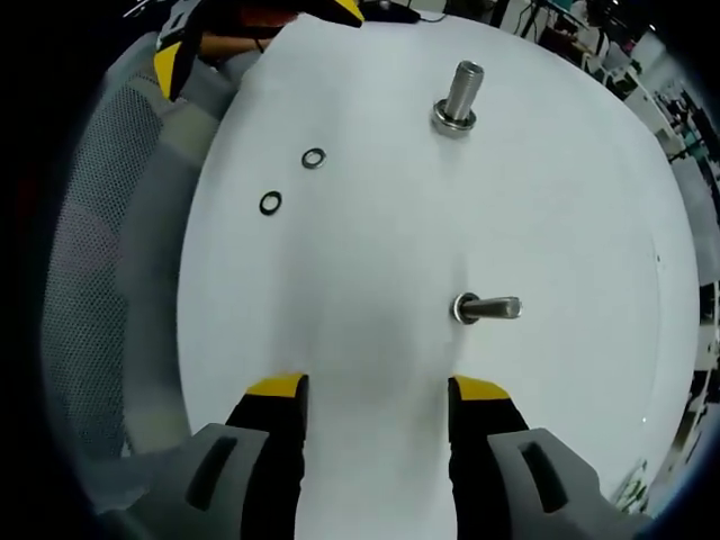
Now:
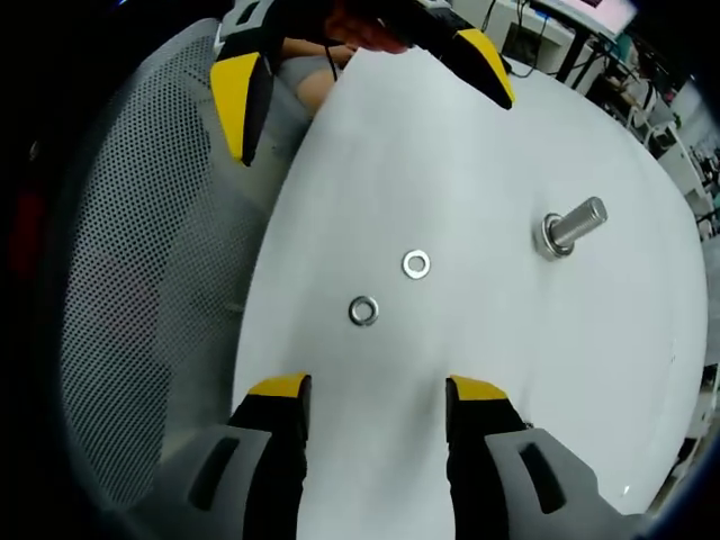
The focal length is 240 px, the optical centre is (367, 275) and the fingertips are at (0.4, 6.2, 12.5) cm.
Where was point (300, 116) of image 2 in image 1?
[228, 89]
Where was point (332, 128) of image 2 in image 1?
[257, 87]
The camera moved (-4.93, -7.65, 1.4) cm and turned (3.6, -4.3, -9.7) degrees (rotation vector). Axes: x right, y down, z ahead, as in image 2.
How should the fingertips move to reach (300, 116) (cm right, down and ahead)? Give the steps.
Match in image 1: (228, 89)
Lens distortion: too large to triangulate
Depth ≈ 19.1 cm
Right of the camera ≈ -6.5 cm
Down from the camera ≈ -15.7 cm
From the fingertips = (right, down, depth) − fingertips = (-6.5, -15.7, 19.1) − (0.4, 6.2, 12.5) = (-6.9, -21.9, 6.6) cm
Between the fingers? no
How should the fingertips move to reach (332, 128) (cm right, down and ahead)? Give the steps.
Match in image 1: (257, 87)
Lens distortion: too large to triangulate
Depth ≈ 19.3 cm
Right of the camera ≈ -3.3 cm
Down from the camera ≈ -13.8 cm
From the fingertips = (right, down, depth) − fingertips = (-3.3, -13.8, 19.3) − (0.4, 6.2, 12.5) = (-3.7, -20.0, 6.8) cm
Between the fingers? no
